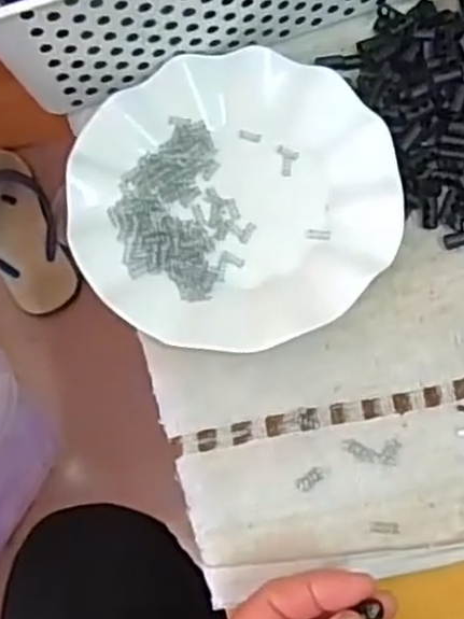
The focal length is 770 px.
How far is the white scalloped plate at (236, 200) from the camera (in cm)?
44.8
